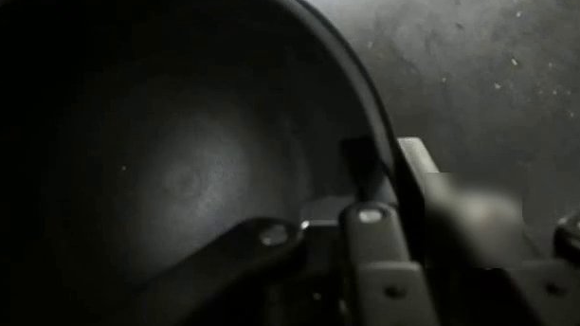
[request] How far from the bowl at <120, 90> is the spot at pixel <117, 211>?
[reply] Best guess: 39mm.
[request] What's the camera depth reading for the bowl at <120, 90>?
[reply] Close to 215mm.
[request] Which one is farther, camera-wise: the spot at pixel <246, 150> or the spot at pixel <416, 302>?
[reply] The spot at pixel <246, 150> is the farther one.
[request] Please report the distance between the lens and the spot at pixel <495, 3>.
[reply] Roughly 198mm.
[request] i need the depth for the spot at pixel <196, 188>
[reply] It's 224mm away.
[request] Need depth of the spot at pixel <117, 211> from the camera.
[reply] Estimated at 223mm.
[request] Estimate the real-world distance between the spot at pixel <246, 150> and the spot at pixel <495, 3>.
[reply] Just about 86mm.
